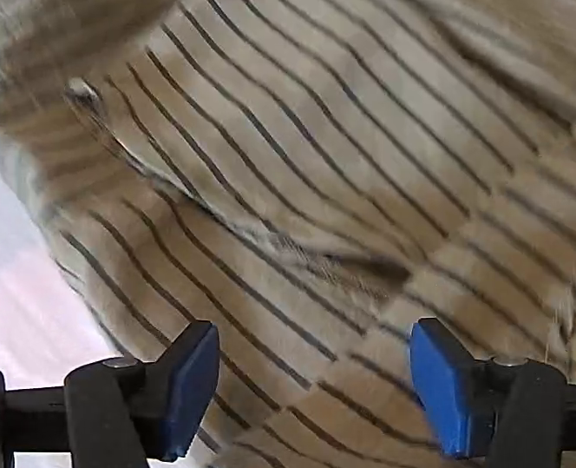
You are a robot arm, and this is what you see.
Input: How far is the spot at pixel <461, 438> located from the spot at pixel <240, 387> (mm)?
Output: 99mm or so.
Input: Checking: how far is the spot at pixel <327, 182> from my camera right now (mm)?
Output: Roughly 216mm.
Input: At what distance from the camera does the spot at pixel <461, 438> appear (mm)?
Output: 100mm or so.
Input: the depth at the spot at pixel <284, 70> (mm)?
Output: Roughly 237mm from the viewpoint.
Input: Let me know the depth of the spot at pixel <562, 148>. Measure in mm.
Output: About 192mm.
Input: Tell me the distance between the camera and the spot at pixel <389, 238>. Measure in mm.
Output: Roughly 200mm from the viewpoint.
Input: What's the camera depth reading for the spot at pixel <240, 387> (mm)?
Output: It's about 188mm away.
